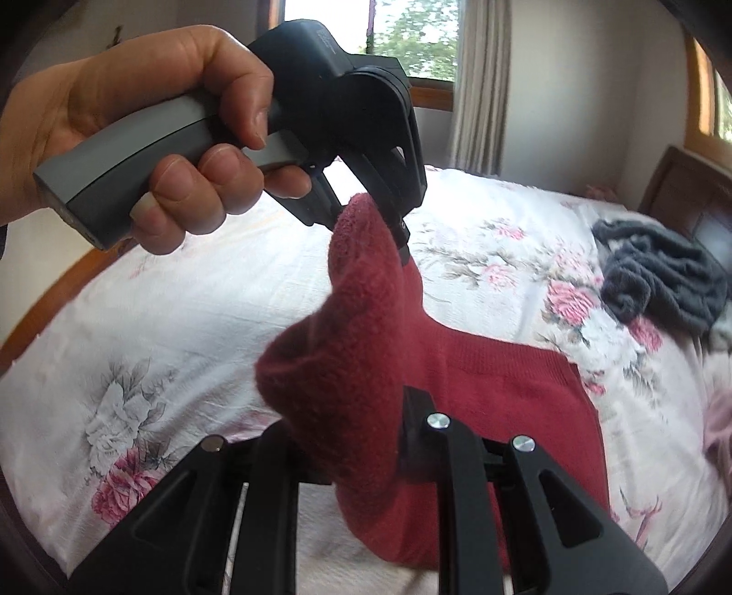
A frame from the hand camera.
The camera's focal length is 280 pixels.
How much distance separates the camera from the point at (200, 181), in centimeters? Somewhere near 8.1 cm.
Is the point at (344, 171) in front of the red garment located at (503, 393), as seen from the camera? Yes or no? No
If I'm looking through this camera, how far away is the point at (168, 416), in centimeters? That's 26.0 cm.
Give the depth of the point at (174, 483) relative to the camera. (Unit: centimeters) It's 4.5 cm away.
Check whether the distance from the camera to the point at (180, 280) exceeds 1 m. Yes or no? No
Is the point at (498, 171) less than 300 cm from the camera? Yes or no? Yes
